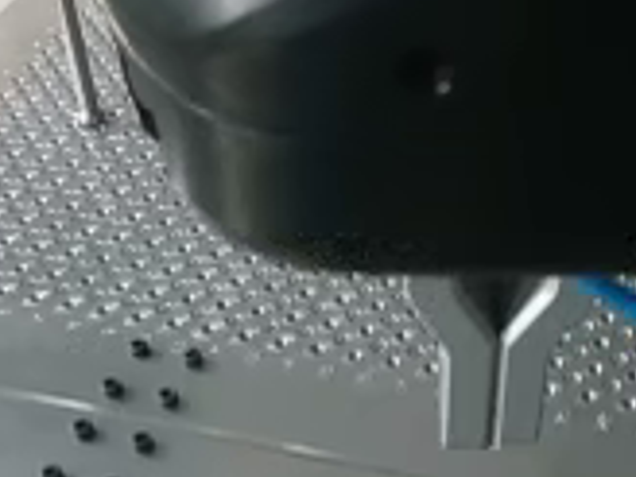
Q: depth from camera for the spot at pixel 25,304
Answer in a sentence.
A: I'd say 25.3 inches.
Q: Distance of the spot at pixel 79,164 relative to the spot at pixel 126,362? Tell me briefly.
A: Approximately 7.4 inches.
Q: Distance of the spot at pixel 25,304 relative to the spot at pixel 126,234? Answer in a sentence.
A: I get 3.0 inches.
Q: distance camera the spot at pixel 21,300
Answer in a sentence.
A: It's about 25.4 inches away.
Q: Find the real distance, not the image one, between the spot at pixel 160,316 and the spot at pixel 21,300. Tell me briefly.
A: Around 3.1 inches.
Q: The spot at pixel 160,316 or the spot at pixel 79,164, farther from camera? Answer in a sentence.
A: The more distant is the spot at pixel 79,164.
